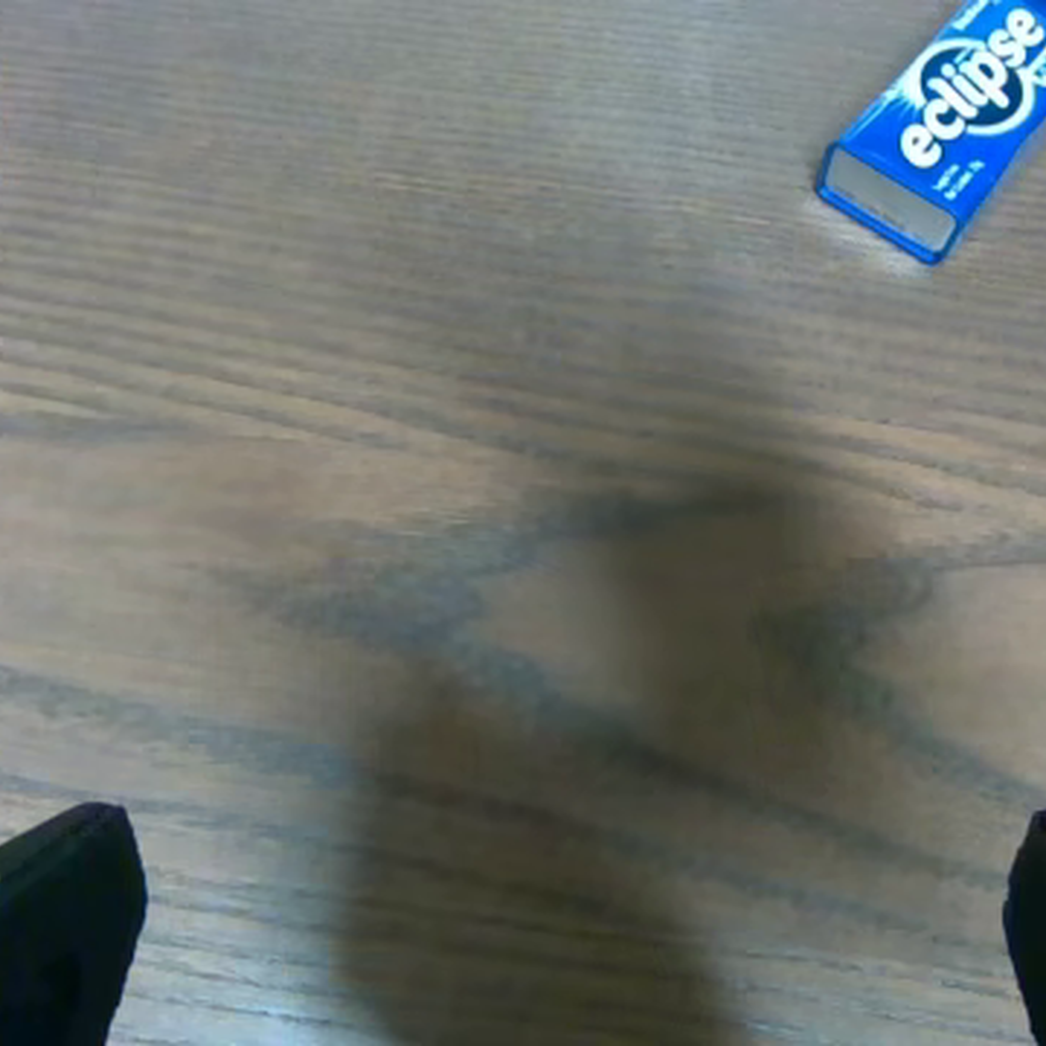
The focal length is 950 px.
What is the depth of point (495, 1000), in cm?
18.0
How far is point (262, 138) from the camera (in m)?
0.256
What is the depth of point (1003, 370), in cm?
23.0
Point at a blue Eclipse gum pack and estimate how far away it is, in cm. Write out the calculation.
Location: (913, 169)
Edge pixels: (908, 69), (1015, 155)
Span in the image = sqrt((1015 - 908)^2 + (155 - 69)^2) = 137 px
True span: about 3.4 cm
Distance from the camera = focal length * true span / span in the image = 950 * 3.4 / 137 = 23.6 cm
